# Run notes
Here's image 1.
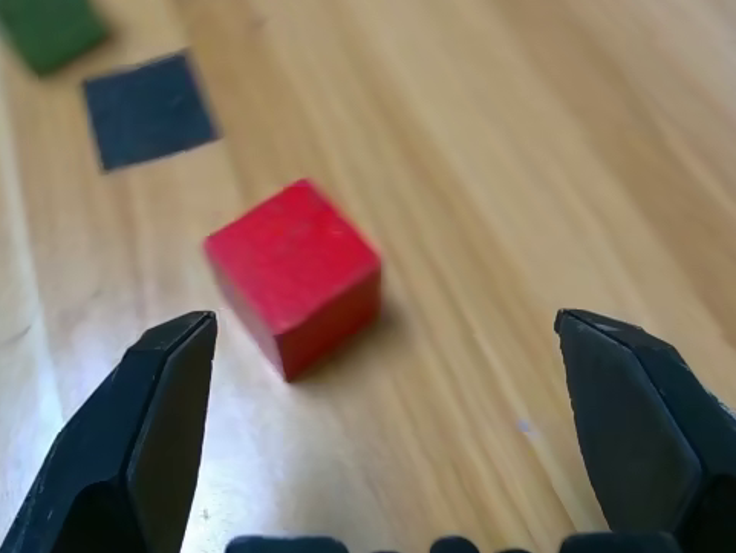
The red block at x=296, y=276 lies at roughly 168 mm from the camera.
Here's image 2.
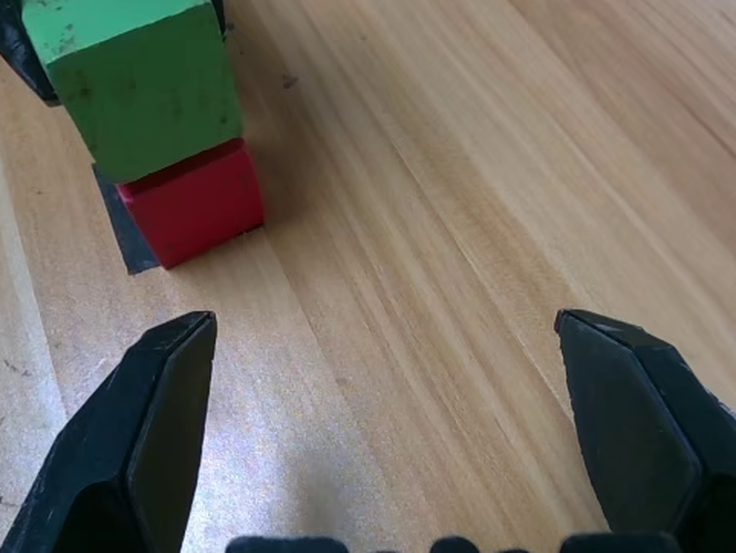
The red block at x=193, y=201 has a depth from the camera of 180 mm.
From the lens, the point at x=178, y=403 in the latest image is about 95 mm away.
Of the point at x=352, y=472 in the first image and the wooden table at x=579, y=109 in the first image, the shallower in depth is the point at x=352, y=472 in the first image.
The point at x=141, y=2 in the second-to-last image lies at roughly 275 mm from the camera.
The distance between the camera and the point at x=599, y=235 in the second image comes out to 210 mm.
